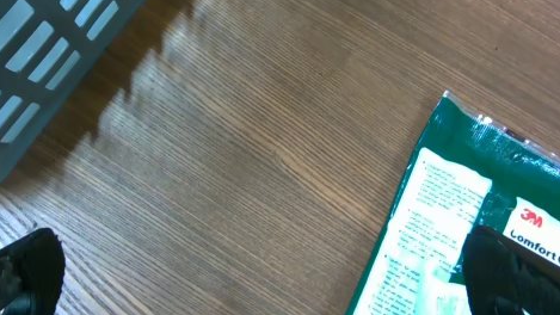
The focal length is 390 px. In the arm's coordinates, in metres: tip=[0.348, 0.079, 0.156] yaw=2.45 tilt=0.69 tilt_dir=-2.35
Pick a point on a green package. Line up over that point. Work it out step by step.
Green package: at (484, 178)
Going straight down, the gripper lands at: (246, 219)
Error right in the picture ≈ 0.162 m
Error up in the picture ≈ 0.027 m
Picture right, in the arm's axes = (cos(yaw), sin(yaw)) = (cos(2.45), sin(2.45)) = (-0.770, 0.638)
Picture up, in the arm's axes = (-sin(yaw), cos(yaw)) = (-0.638, -0.770)
Move = error right × picture right + error up × picture up = 0.162 × (-0.770, 0.638) + 0.027 × (-0.638, -0.770) = (-0.142, 0.083) m
New position = tip + move = (0.348, 0.079) + (-0.142, 0.083) = (0.206, 0.162) m
Distance to move = √((-0.142)² + 0.083²) = 0.164 m
Lined up already (within 0.02 m)? 0.164 ≥ 0.02, so no
